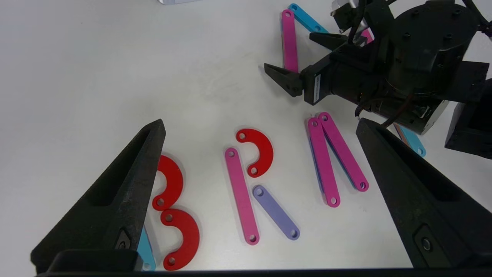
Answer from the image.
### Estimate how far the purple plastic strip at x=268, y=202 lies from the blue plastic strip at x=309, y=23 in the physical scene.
They're about 0.294 metres apart.

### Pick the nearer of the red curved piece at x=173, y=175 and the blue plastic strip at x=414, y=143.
Pretty sure it's the red curved piece.

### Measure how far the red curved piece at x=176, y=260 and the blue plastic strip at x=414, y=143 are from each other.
Around 0.389 metres, point to point.

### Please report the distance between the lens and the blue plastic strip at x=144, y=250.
Looks like 0.286 metres.

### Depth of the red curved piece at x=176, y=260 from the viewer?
It's roughly 0.294 metres from the lens.

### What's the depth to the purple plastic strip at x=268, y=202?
That's 0.332 metres.

